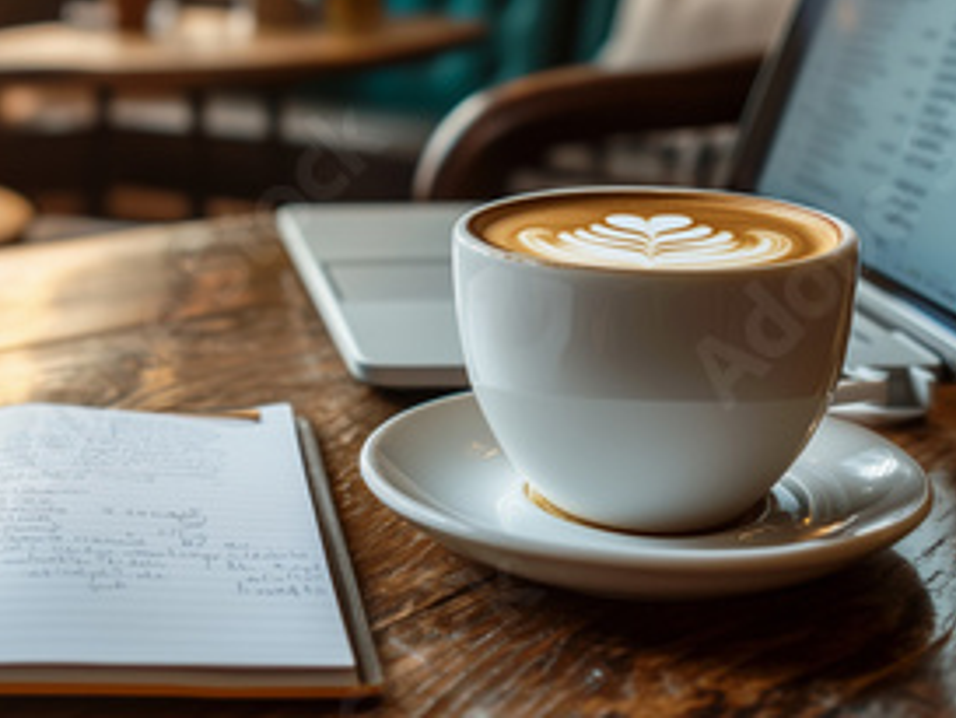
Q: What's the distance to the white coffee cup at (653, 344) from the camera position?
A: About 51.7 cm from the camera.
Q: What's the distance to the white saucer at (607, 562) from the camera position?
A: About 51.3 cm from the camera.
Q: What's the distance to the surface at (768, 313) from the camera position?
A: About 51.3 cm from the camera.
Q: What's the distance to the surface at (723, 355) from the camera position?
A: About 51.6 cm from the camera.
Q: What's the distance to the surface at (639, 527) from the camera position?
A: About 53.6 cm from the camera.
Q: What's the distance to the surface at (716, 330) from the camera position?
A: About 51.5 cm from the camera.
